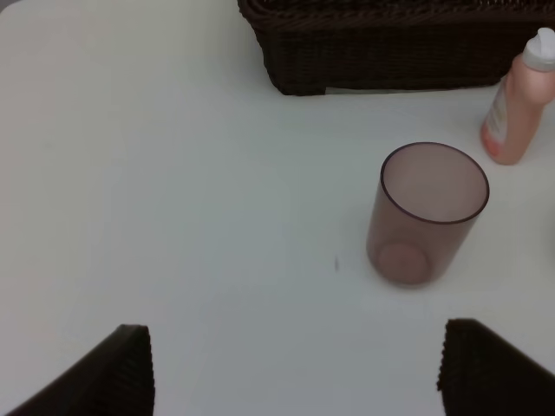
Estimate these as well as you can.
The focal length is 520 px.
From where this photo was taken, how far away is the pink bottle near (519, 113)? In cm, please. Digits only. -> 43.4
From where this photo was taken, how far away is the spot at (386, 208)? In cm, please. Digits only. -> 34.0
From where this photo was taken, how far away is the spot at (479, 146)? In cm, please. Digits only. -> 49.2
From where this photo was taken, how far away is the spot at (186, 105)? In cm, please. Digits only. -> 51.9
